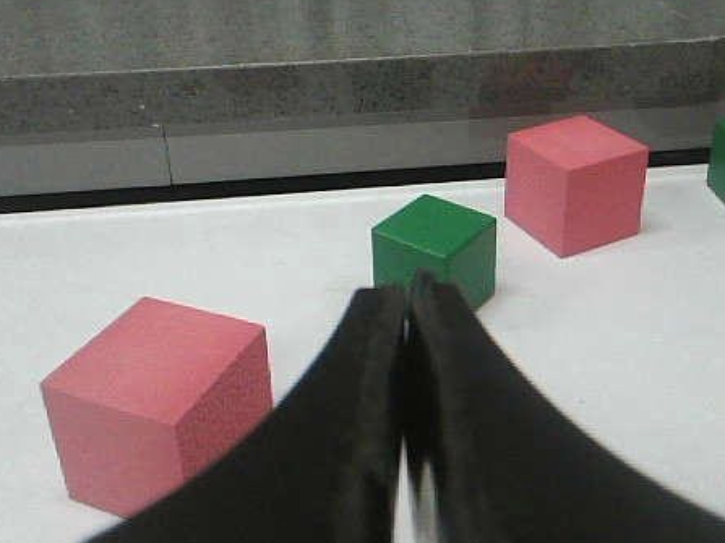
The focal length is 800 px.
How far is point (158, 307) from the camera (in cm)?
33.6
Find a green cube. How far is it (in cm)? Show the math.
Position in the image: (435, 247)
Opposite edges: (372, 233), (496, 261)
Span in the image = sqrt((496 - 372)^2 + (261 - 233)^2) = 127 px
True span: about 6.7 cm
Depth = focal length * true span / span in the image = 800 * 6.7 / 127 = 42.2 cm
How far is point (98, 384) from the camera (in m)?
0.296
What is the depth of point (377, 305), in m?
0.104
